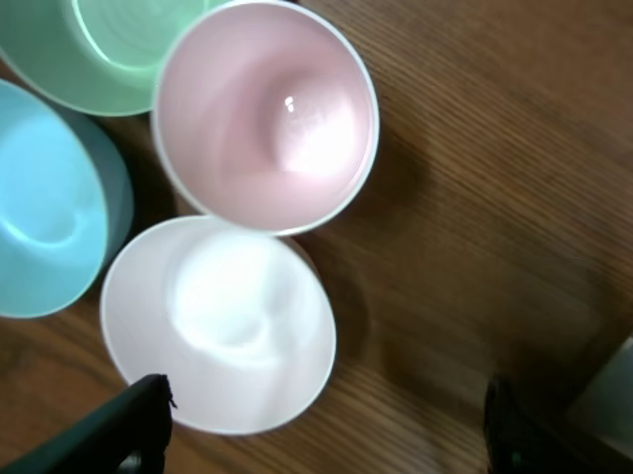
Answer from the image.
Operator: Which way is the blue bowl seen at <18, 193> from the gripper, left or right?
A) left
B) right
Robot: A) left
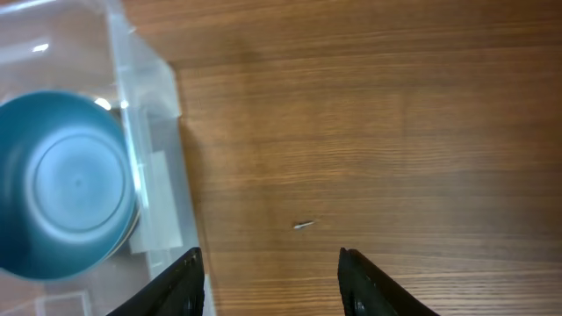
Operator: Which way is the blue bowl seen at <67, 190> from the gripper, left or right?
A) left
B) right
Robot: A) left
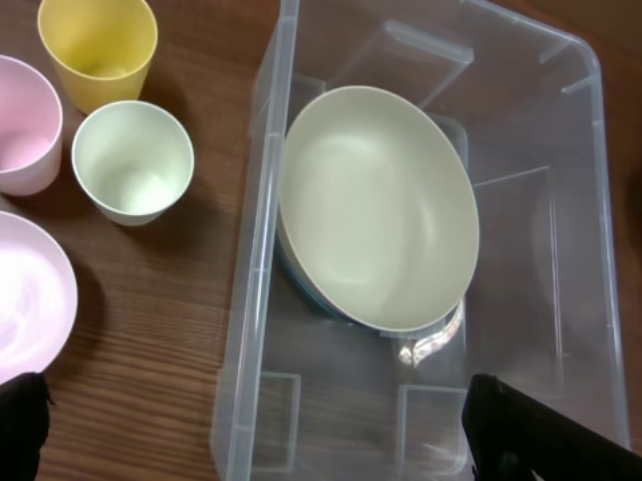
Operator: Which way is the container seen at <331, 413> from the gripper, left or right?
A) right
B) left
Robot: A) right
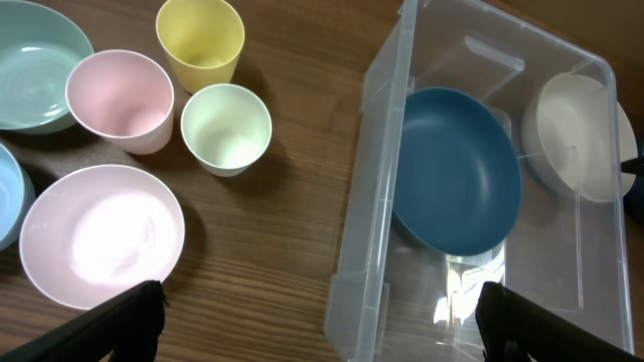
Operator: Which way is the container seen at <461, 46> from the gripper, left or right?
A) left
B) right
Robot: B) right
